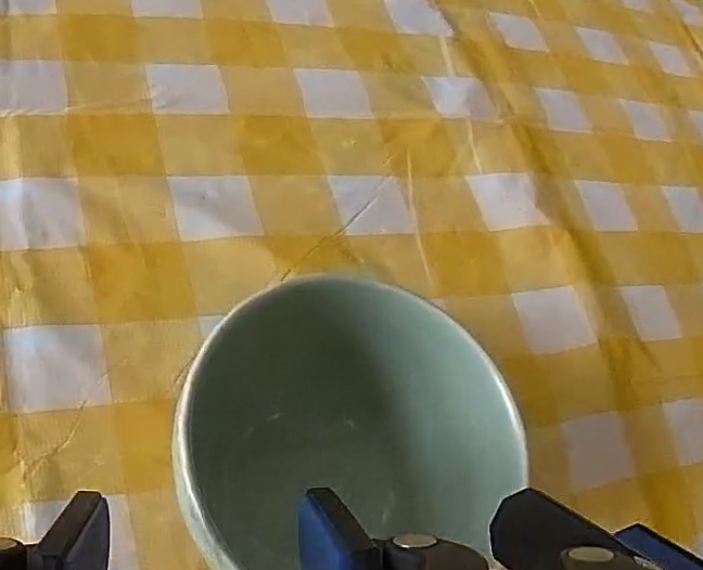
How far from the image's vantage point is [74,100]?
27.9 cm

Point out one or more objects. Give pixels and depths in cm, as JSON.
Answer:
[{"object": "pale green glazed ceramic bowl", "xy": [348, 418], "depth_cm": 23.8}]

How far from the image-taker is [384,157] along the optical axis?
32.4 centimetres

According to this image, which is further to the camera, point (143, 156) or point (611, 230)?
point (611, 230)

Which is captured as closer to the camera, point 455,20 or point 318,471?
point 318,471

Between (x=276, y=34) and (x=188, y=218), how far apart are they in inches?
4.31

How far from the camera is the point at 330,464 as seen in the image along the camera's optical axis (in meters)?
0.235

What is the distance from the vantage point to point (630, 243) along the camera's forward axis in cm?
36.4

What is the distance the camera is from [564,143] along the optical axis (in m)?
0.378

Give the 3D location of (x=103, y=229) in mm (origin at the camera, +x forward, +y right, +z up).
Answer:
(259, -81, 19)

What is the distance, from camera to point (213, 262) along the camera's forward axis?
26.9 cm

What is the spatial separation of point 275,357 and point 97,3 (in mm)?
182

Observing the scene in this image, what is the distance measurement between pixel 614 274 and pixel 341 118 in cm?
13.7

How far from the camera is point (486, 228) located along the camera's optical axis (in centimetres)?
32.8

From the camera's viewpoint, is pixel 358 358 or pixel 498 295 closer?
pixel 358 358

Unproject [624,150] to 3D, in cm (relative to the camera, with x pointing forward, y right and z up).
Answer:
(39.7, 14.2, 6.9)

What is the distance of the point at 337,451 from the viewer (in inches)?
9.34

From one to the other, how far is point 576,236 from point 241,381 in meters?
0.193
